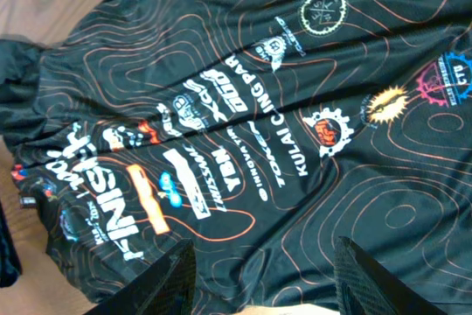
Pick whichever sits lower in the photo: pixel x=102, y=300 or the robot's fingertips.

pixel x=102, y=300

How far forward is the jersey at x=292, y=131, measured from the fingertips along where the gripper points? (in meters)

0.202 meters

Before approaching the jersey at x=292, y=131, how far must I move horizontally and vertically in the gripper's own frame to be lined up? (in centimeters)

2.8 centimeters to the right, 2.6 centimeters down

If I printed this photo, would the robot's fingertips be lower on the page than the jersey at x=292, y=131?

yes

